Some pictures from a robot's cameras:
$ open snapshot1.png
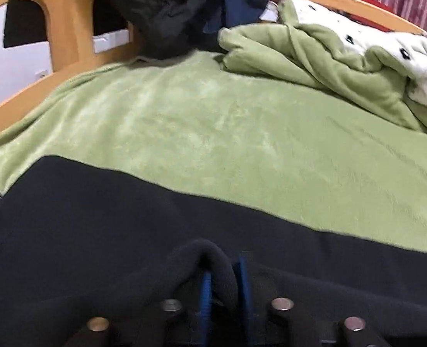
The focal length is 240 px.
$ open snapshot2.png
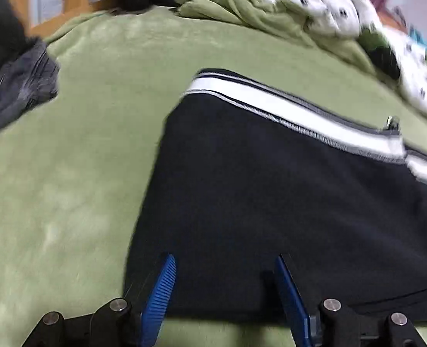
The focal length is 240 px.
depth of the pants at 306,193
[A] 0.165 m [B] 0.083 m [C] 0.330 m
[A] 0.165 m
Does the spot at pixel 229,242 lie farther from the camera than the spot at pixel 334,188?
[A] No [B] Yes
[A] No
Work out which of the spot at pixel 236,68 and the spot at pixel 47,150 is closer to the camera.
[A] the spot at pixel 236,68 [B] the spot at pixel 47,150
[B] the spot at pixel 47,150
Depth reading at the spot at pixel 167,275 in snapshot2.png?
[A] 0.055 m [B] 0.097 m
[B] 0.097 m
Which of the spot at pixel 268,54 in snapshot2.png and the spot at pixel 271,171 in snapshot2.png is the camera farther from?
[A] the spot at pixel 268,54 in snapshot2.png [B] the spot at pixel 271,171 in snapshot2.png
[A] the spot at pixel 268,54 in snapshot2.png
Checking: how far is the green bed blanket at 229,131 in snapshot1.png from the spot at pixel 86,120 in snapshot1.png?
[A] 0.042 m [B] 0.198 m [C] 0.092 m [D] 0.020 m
[B] 0.198 m
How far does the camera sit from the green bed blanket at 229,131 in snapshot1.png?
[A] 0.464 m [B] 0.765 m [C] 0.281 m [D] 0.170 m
[C] 0.281 m
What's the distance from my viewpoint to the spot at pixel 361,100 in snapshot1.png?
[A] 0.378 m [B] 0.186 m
[A] 0.378 m
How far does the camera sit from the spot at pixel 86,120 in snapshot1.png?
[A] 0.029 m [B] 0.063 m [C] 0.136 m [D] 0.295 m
[D] 0.295 m
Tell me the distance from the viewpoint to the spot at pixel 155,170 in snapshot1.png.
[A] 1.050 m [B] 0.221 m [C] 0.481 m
[B] 0.221 m
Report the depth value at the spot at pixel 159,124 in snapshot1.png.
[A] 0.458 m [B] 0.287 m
[B] 0.287 m
